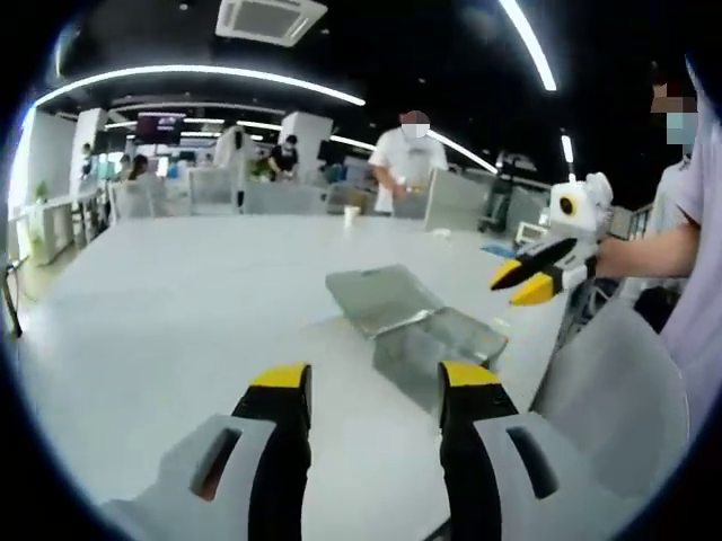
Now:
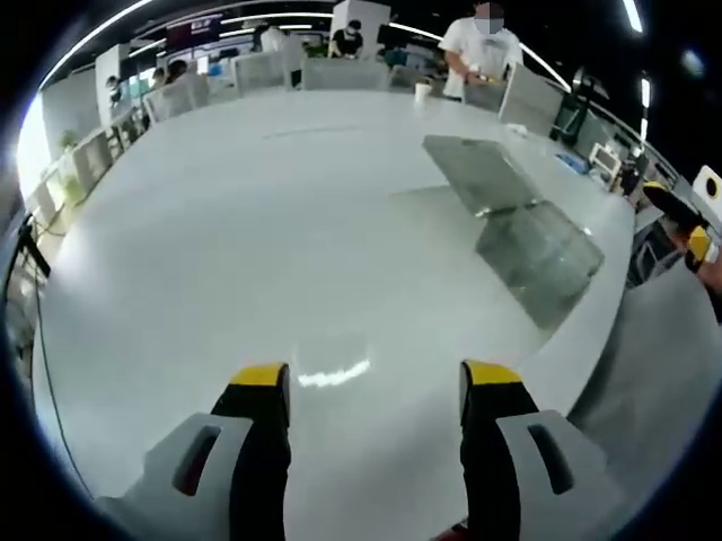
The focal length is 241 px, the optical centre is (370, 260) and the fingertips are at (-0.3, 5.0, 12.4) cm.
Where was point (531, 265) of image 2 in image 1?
[428, 368]
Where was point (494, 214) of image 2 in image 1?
[389, 333]
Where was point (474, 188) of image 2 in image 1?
[368, 315]
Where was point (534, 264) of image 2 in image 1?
[430, 367]
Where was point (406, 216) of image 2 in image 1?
[314, 342]
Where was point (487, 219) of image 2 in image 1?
[377, 340]
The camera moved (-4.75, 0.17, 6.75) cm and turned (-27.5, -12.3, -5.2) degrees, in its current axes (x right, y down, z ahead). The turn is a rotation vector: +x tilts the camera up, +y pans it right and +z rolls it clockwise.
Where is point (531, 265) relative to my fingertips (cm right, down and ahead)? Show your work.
In image 1: (428, 368)
Lens distortion: too large to triangulate
Depth by eye ≈ 21.8 cm
Right of the camera ≈ 17.5 cm
Down from the camera ≈ 0.5 cm
From the fingertips = (right, down, depth) - fingertips = (17.5, 0.5, 21.8) - (-0.3, 5.0, 12.4) = (17.8, -4.5, 9.4) cm
If I closed now, would that point be between the fingertips? no
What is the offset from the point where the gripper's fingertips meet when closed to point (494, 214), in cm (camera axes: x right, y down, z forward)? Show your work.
In image 1: (389, 333)
Lens distortion: too large to triangulate
Depth by eye ≈ 21.0 cm
Right of the camera ≈ 12.1 cm
Down from the camera ≈ -4.5 cm
From the fingertips = (right, down, depth) - fingertips = (12.1, -4.5, 21.0) - (-0.3, 5.0, 12.4) = (12.4, -9.5, 8.6) cm
If I closed now, would that point be between the fingertips? no
